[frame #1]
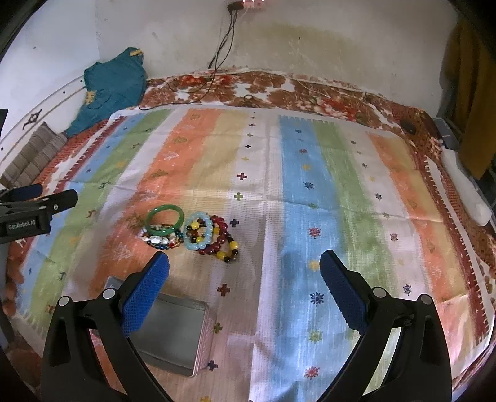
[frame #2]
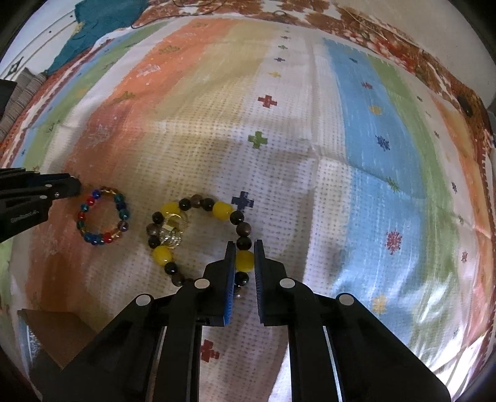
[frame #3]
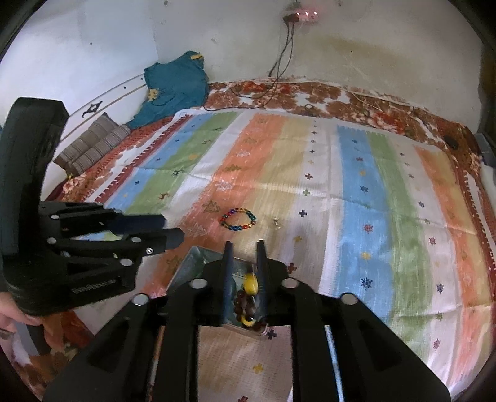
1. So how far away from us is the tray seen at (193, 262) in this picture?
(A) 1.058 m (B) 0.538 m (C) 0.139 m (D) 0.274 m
(D) 0.274 m
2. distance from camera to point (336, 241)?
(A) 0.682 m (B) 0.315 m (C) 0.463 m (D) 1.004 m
(B) 0.315 m
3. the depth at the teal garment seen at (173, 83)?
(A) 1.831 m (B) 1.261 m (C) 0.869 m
(C) 0.869 m
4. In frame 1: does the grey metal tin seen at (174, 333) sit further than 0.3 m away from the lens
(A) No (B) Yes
(A) No
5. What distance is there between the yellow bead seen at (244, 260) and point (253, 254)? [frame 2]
0.008 m
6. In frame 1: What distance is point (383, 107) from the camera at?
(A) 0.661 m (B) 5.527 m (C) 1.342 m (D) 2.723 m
(A) 0.661 m
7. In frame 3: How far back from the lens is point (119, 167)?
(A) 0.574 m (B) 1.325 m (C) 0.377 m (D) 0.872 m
(A) 0.574 m
